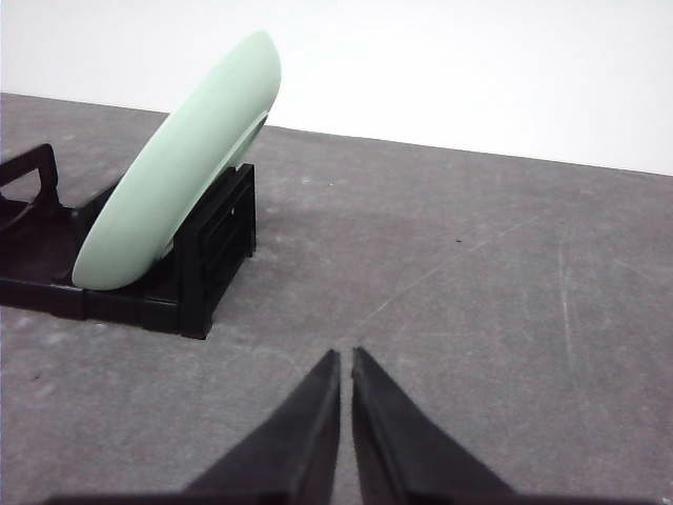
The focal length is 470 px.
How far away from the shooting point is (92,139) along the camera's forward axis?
0.605m

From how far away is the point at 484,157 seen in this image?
0.687m

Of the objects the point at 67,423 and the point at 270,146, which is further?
the point at 270,146

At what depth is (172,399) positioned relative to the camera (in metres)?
0.268

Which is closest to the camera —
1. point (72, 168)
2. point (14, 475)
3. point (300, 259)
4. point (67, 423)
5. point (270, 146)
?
point (14, 475)

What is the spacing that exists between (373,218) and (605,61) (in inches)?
15.98

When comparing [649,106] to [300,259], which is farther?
[649,106]

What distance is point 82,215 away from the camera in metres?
0.293

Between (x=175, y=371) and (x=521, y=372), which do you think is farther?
(x=521, y=372)

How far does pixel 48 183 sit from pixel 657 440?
0.465 meters

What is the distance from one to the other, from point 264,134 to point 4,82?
16.77 inches

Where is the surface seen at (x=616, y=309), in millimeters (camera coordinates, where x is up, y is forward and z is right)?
(-47, 381, 216)

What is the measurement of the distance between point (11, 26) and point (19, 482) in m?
0.732

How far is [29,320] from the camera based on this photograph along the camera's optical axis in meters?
0.313

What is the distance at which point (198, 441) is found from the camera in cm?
24.6

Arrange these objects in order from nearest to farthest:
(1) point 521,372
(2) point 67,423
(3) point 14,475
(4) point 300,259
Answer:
(3) point 14,475 < (2) point 67,423 < (1) point 521,372 < (4) point 300,259

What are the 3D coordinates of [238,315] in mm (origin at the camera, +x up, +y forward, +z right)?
(-45, 336, -76)

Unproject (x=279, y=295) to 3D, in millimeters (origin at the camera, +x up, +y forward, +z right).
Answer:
(-33, 360, -51)

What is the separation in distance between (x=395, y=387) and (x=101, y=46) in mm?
770

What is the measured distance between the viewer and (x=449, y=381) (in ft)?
0.976

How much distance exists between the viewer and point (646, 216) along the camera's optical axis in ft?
1.809

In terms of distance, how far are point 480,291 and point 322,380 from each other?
303 mm

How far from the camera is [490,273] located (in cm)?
41.3
